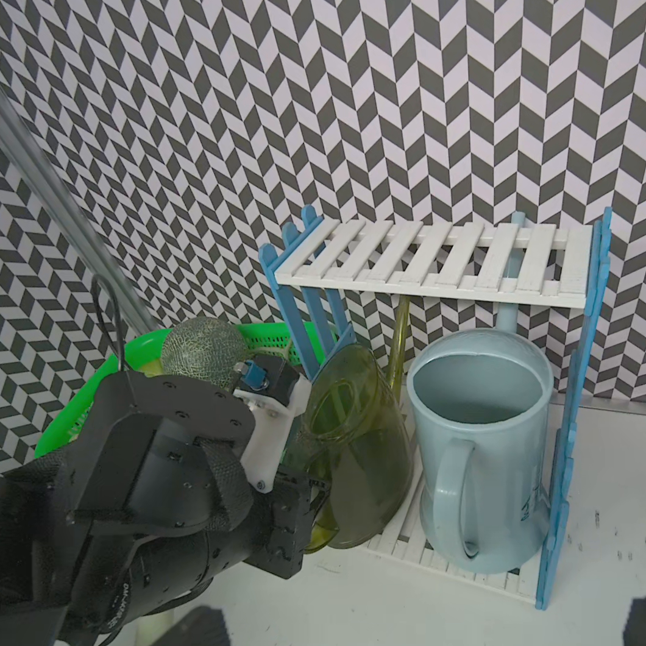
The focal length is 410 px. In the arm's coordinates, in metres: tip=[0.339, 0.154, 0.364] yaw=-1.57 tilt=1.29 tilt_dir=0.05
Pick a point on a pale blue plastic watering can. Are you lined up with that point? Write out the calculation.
Pale blue plastic watering can: pixel (479, 456)
Spot straight below the gripper: below the picture
Gap right in the picture ≈ 0.045 m
Gap up in the picture ≈ 0.149 m
Picture right, in the arm's axes = (cos(yaw), sin(yaw)) = (cos(-1.57), sin(-1.57)) = (0.001, -1.000)
Picture up, in the arm's axes = (-sin(yaw), cos(yaw)) = (1.000, 0.001)
Move = gap right × picture right + gap up × picture up = 0.045 × (0.001, -1.000) + 0.149 × (1.000, 0.001) = (0.149, -0.045) m
Goal = tip + move = (0.339, 0.154) + (0.149, -0.045) = (0.488, 0.109) m
Distance to move = √(0.149² + (-0.045)²) = 0.156 m
Lined up (within 0.02 m)? 0.156 ≥ 0.02, so no
